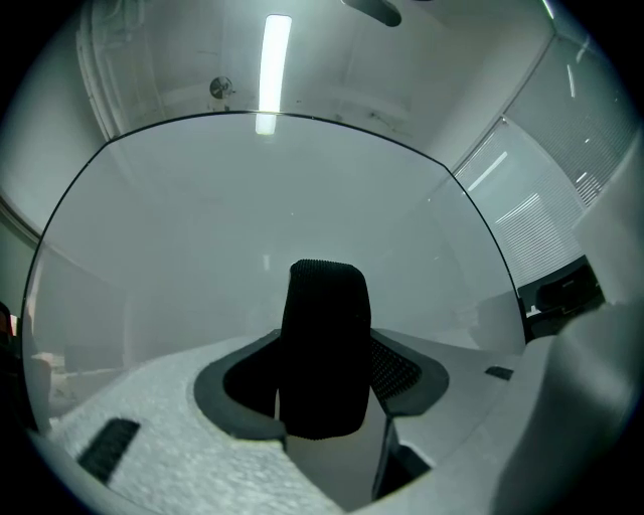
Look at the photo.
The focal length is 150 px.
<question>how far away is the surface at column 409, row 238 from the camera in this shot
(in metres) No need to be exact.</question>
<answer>Approximately 0.18 m</answer>
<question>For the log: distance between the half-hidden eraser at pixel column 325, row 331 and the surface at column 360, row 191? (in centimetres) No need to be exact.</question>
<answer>Approximately 18 cm</answer>
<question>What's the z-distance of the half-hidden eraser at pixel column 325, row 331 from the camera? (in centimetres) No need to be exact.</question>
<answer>Approximately 10 cm</answer>
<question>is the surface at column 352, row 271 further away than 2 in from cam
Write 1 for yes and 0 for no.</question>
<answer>1</answer>
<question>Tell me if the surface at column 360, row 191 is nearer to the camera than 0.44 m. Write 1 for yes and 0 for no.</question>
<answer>1</answer>
